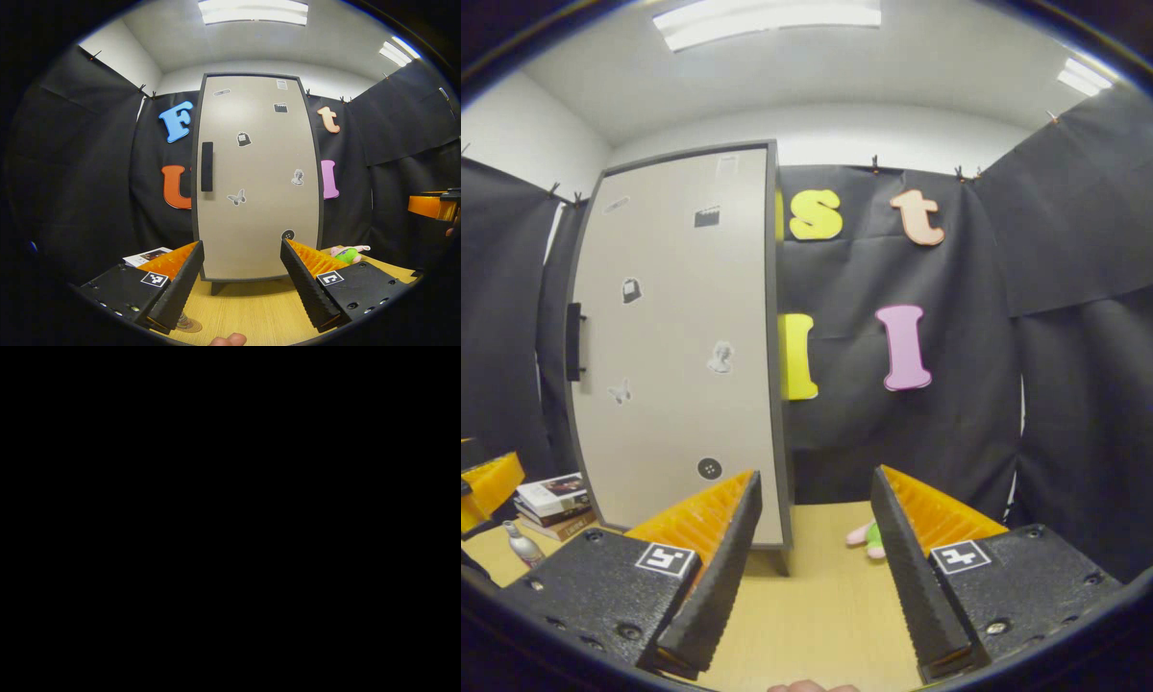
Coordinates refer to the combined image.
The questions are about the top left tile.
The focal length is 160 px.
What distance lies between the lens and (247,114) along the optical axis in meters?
0.434

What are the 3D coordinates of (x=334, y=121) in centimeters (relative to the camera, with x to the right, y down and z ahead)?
(81.5, -47.3, 95.4)

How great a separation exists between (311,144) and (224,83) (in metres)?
0.382

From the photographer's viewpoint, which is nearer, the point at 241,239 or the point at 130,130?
the point at 241,239

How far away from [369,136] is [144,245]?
6.110 ft

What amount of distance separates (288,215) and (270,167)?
16.2cm

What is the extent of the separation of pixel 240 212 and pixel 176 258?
0.297 metres

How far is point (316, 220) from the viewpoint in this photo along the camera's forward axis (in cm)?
38.1

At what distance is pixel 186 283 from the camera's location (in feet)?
0.282

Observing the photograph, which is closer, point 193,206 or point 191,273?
point 191,273

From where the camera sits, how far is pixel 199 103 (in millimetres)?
450

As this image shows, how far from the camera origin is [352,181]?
2.797ft

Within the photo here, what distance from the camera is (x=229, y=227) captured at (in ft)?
1.268

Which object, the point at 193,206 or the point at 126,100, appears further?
the point at 126,100

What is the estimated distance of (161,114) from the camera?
3.381ft

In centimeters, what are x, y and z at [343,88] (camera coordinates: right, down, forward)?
(120.0, -105.1, 108.3)

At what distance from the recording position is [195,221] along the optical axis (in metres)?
0.393
